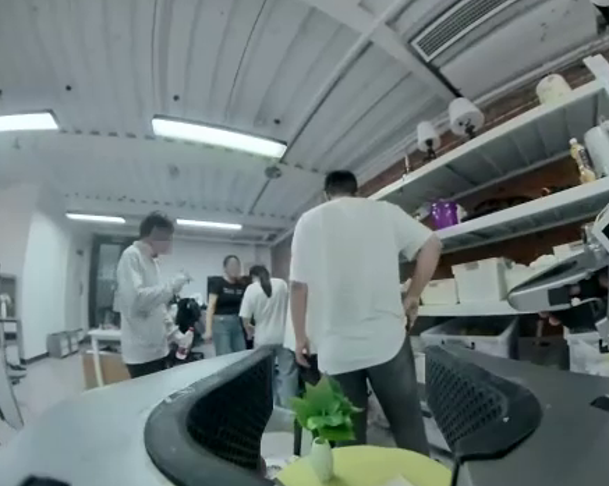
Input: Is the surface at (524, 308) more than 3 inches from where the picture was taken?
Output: Yes
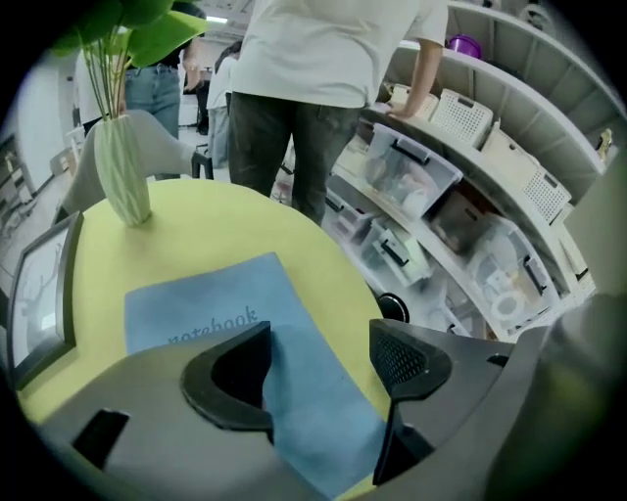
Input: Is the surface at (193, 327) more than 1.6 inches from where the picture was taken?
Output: Yes
